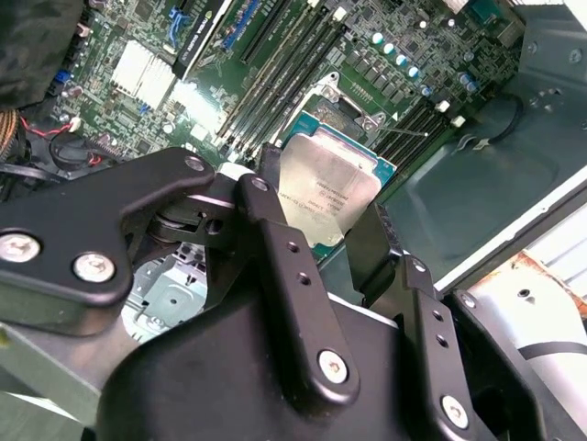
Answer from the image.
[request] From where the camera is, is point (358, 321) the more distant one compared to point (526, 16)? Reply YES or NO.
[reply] NO.
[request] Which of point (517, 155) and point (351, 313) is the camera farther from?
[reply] Point (517, 155).
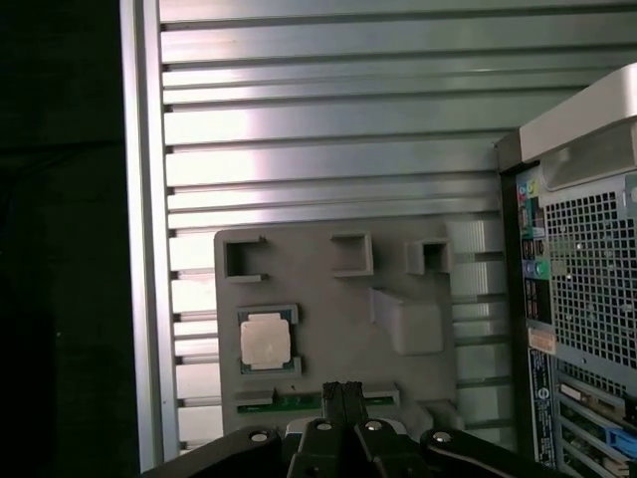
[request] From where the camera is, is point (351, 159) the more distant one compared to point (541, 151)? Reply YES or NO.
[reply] YES.
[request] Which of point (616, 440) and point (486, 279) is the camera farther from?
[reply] Point (486, 279).
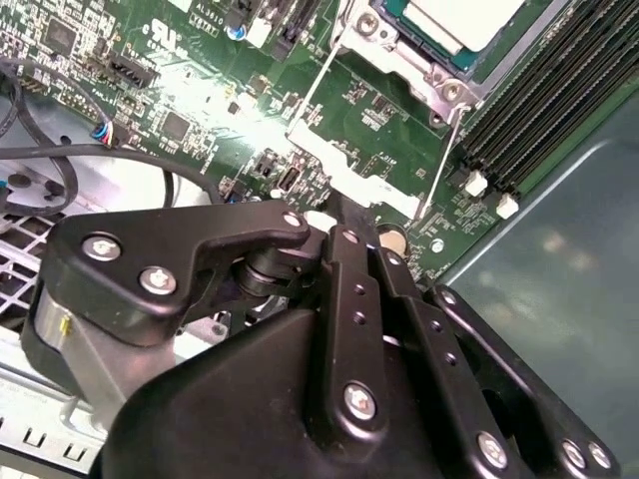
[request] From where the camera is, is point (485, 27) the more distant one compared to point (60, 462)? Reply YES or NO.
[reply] NO.
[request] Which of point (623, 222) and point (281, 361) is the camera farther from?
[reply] Point (623, 222).
